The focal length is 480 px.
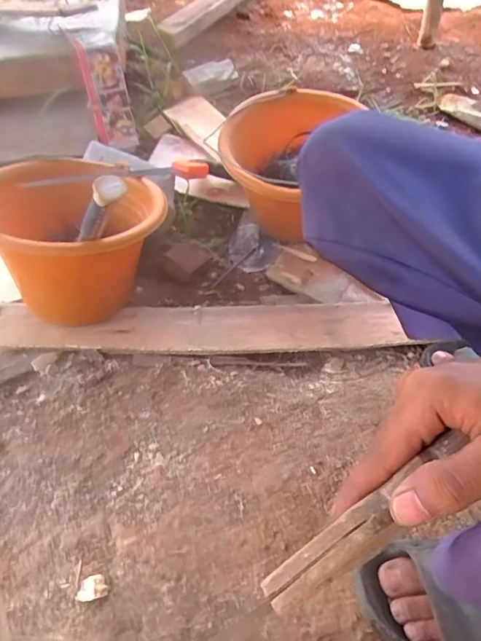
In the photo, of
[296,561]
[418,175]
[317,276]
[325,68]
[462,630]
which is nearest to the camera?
[296,561]

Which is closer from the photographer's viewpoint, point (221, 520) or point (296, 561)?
point (296, 561)

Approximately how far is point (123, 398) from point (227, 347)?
0.519 ft

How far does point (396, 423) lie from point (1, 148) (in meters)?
0.856

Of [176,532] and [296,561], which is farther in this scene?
[176,532]

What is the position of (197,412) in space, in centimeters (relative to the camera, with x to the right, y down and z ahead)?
(-5.4, 11.5, 60.6)

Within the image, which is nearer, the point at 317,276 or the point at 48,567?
the point at 48,567

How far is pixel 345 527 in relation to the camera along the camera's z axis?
0.236 metres

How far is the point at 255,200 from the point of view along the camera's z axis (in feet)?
2.476

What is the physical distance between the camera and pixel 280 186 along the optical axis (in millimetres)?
682

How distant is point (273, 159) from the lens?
0.859m

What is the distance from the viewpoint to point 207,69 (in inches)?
42.47

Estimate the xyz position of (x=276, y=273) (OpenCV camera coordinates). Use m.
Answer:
(0.061, -0.080, 0.820)

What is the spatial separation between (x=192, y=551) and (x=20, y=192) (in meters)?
0.528

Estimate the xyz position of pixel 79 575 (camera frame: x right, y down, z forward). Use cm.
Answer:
(-15.6, 24.6, 46.8)

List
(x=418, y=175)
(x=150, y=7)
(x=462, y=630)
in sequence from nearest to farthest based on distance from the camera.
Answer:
(x=462, y=630), (x=418, y=175), (x=150, y=7)

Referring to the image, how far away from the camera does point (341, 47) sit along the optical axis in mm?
1219

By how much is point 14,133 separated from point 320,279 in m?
0.593

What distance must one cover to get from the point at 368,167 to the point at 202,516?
0.386m

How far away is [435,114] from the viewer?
109.5 cm

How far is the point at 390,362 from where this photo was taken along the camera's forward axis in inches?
27.38

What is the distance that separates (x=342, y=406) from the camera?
628 millimetres

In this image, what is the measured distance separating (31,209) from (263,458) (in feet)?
1.595
